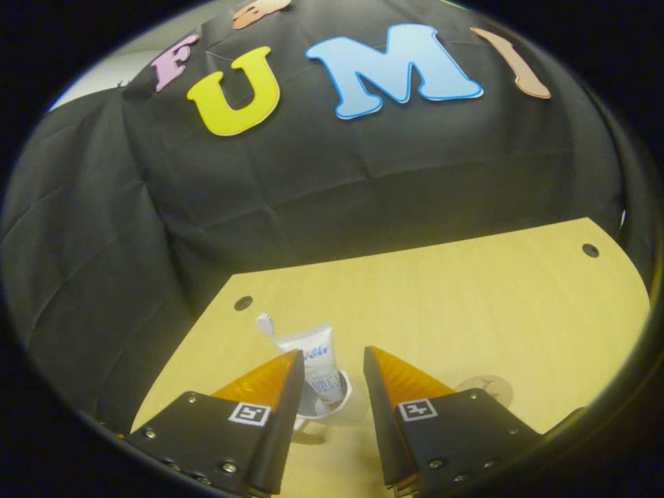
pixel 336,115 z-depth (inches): 17.4
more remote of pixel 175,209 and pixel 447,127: pixel 175,209
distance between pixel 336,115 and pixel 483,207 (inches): 17.4
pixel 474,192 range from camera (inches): 17.5
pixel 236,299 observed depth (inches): 21.4
